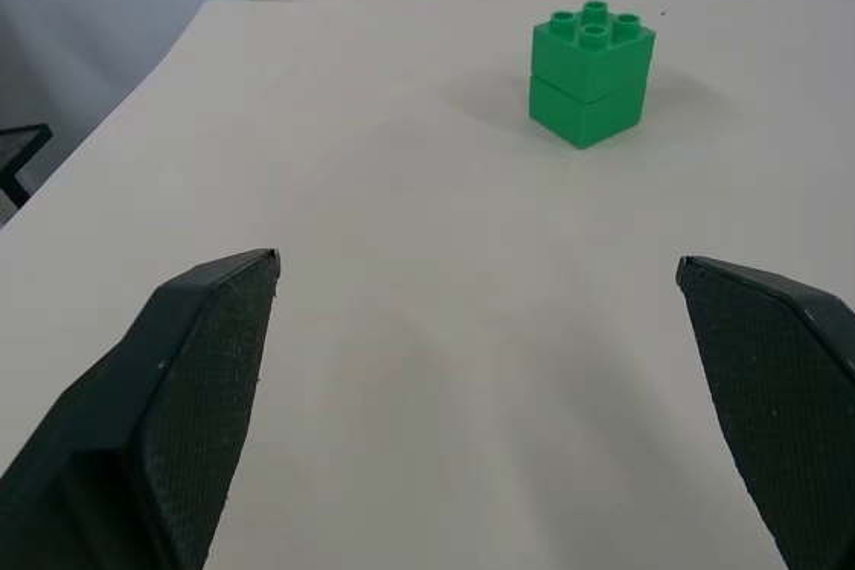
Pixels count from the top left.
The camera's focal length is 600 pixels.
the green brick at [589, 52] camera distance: 20 cm
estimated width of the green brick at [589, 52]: 4 cm
